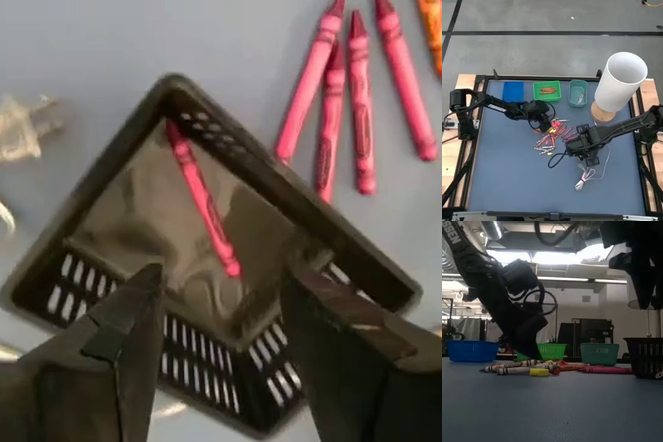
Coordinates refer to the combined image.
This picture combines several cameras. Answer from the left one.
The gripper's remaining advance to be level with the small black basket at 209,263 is 4.1 inches.
